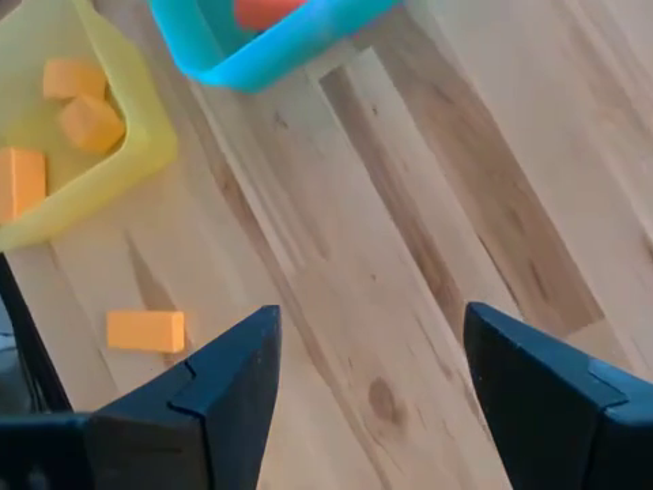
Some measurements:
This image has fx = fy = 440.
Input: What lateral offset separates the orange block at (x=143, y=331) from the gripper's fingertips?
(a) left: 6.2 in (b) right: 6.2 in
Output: a
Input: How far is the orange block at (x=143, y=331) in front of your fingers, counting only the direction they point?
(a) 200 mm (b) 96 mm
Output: a
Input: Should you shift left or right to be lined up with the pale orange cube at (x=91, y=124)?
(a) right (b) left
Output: b
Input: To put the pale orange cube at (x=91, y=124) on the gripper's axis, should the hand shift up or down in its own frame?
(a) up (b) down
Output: a
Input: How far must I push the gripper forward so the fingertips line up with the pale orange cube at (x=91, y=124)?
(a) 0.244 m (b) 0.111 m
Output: a
